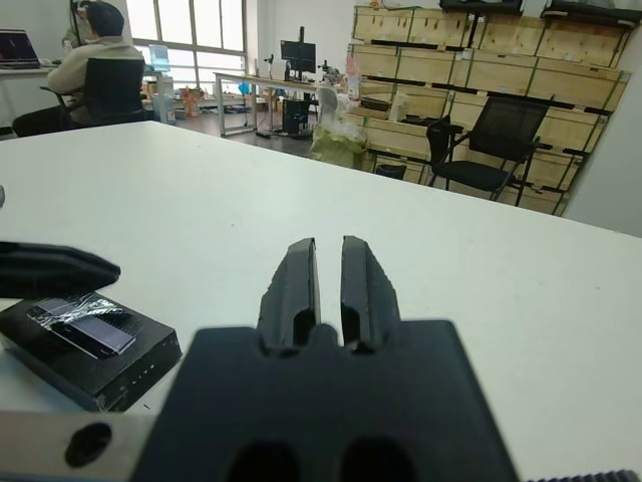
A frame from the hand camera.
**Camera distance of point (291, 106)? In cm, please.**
~442.6 cm

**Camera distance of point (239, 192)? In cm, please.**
~48.9 cm

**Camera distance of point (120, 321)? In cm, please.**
~19.8 cm

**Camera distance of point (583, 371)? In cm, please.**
~23.3 cm

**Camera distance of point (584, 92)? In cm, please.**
~207.4 cm

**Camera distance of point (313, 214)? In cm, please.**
~44.3 cm

